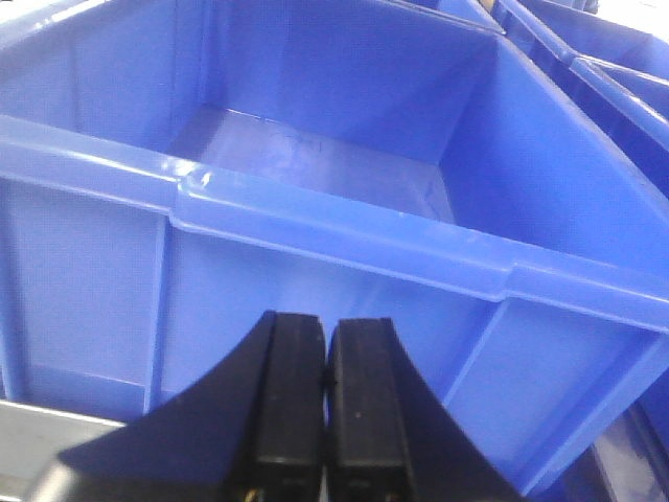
Could you work out the distance between the surface at 389,106 and the blue bin at 345,225, in mm? Answer in JSON.
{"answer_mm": 468}
The surface at 421,479 vs the surface at 535,227: is the first one farther from the camera? Answer in JSON.
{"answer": false}
Checking: how far is the surface at 58,366 from my camera right now, in mm? Answer in JSON.
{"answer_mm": 251}
Which is nearer to the camera, would you say: the surface at 30,54 or the blue bin at 345,225? Answer in JSON.
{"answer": "blue bin at 345,225"}
What's the distance from my viewpoint to the surface at 361,289, in mm? Answer in JSON.
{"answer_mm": 204}
